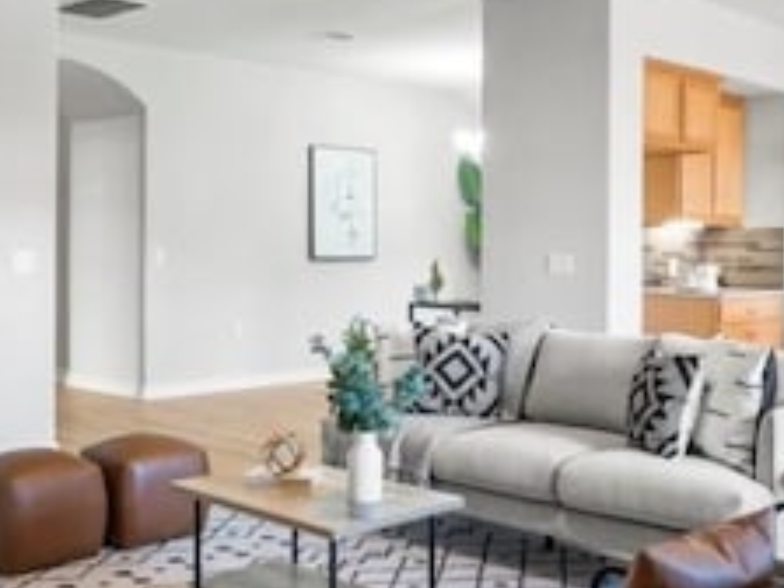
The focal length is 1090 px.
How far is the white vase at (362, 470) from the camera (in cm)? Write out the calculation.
Edges: (363, 431), (363, 508)
Actual size ≈ 23.3 cm
Apparent size = 508 - 431 = 77 px
Depth = focal length · actual size / apparent size = 1090 · 23.3 / 77 = 329.8 cm
